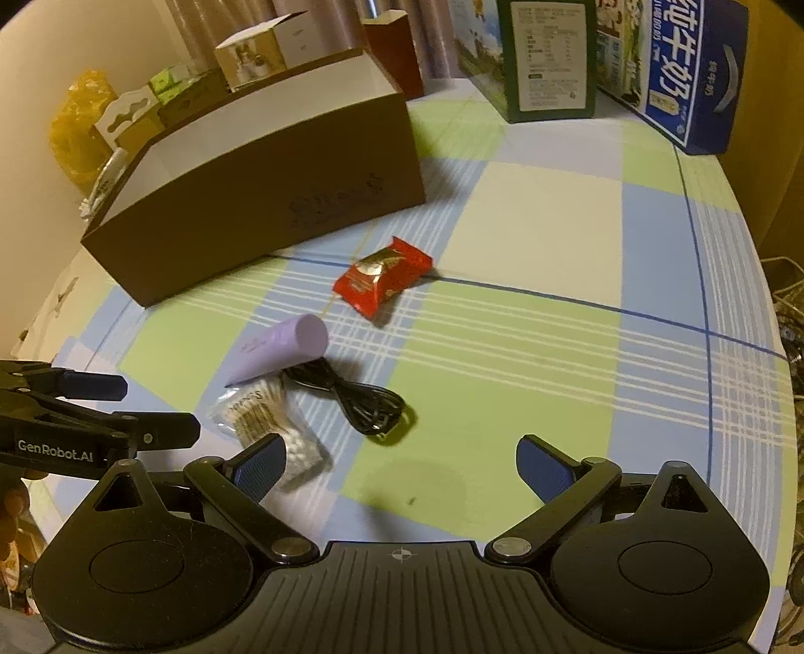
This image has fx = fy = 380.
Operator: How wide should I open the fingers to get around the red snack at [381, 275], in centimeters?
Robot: Roughly 3.7 centimeters.
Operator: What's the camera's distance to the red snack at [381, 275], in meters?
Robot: Roughly 0.273 meters from the viewpoint.
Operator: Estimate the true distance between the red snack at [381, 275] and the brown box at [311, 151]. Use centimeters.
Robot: It comes to 12.4 centimeters.
